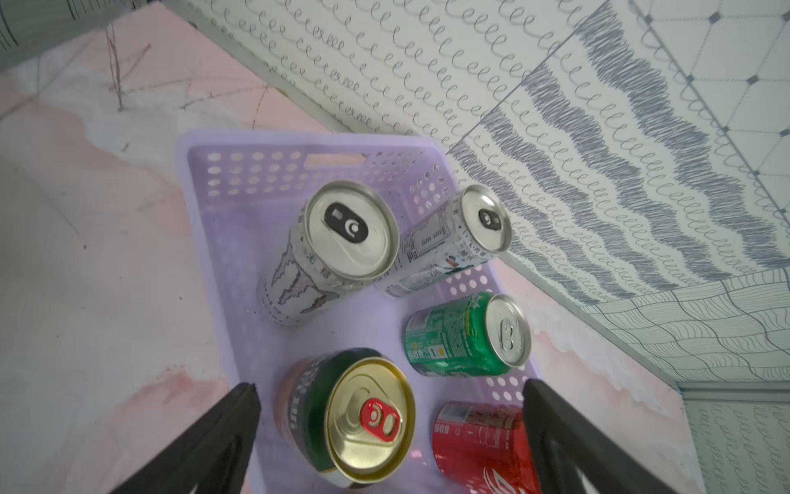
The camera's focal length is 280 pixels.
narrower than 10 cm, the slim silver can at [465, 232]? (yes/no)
yes

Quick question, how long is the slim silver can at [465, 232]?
14.7 cm

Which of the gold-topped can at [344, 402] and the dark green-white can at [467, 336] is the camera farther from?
the dark green-white can

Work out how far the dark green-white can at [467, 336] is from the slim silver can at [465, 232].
8.1 cm

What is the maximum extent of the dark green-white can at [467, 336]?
11.9 cm

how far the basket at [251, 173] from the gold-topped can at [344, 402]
18.5 cm

